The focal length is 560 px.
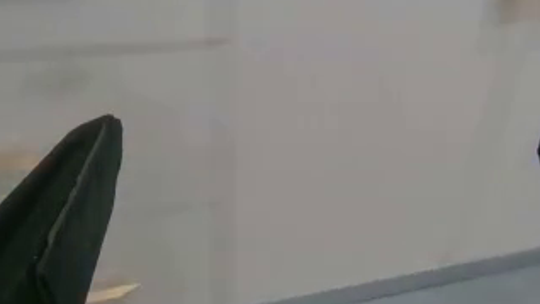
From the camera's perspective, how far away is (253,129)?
741 millimetres

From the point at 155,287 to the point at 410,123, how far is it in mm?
460

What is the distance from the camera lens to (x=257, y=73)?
2.285 ft

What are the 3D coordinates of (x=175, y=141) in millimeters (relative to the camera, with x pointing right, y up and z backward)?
(-120, 14, -716)

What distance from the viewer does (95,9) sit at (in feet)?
1.95

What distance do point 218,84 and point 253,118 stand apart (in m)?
0.07

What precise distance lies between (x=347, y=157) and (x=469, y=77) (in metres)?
0.21

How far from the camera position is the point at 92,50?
2.029 feet

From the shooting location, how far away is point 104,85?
0.65m

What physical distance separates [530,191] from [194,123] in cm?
65.0

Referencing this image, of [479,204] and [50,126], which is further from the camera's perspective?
[479,204]

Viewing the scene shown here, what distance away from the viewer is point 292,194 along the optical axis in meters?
0.83

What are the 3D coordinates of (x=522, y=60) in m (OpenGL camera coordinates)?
(0.376, 0.137, -0.804)

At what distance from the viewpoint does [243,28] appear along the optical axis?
0.66 metres

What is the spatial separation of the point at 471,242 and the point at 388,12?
21.20 inches

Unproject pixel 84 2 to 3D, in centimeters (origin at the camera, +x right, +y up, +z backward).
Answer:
(-19.5, 15.8, -58.8)

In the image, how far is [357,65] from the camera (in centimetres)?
73.0

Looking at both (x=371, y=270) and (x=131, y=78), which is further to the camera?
(x=371, y=270)

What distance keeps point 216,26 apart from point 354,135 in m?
0.27

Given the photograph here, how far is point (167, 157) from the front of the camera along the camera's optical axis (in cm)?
72.5
